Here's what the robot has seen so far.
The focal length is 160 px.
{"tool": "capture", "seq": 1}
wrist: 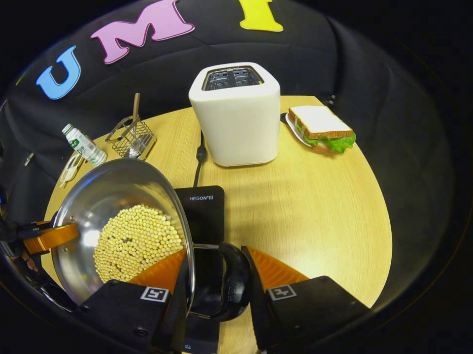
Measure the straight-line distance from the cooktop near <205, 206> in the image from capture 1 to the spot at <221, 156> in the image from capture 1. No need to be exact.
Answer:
about 104 mm
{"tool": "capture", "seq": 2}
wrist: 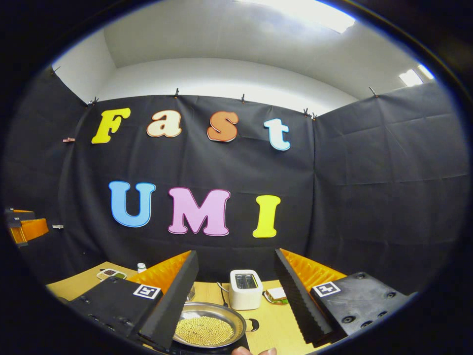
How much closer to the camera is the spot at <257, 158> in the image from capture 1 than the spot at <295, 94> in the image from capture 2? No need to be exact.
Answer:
1385 mm
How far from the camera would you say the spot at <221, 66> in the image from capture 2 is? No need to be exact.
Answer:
about 1424 mm
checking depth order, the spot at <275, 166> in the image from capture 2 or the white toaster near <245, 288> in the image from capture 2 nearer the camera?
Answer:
the white toaster near <245, 288> in the image from capture 2
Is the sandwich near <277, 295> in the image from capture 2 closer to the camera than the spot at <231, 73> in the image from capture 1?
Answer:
no
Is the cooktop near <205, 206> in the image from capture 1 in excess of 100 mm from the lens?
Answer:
yes
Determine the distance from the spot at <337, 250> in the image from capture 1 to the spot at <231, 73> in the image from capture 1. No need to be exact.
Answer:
about 372 mm
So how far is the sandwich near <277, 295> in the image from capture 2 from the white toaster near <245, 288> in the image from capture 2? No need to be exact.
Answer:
about 199 mm
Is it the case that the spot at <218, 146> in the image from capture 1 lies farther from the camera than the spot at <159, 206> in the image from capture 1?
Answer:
yes
